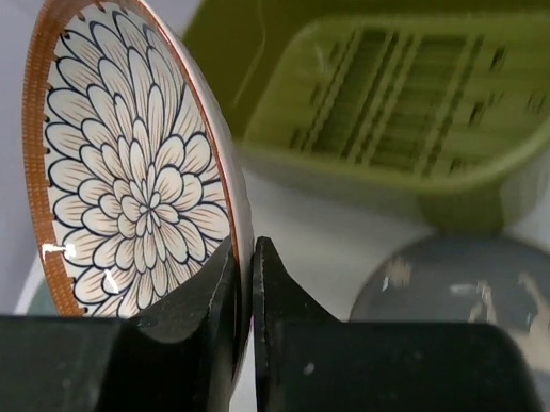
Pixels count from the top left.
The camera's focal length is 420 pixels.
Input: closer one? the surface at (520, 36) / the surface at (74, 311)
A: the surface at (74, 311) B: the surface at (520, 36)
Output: A
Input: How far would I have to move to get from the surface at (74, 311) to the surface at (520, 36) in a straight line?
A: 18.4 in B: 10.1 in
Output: A
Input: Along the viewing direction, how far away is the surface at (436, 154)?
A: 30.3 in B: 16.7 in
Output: B
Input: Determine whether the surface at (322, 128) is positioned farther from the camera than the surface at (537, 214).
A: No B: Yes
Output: B
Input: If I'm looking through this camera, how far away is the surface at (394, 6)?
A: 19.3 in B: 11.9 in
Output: A
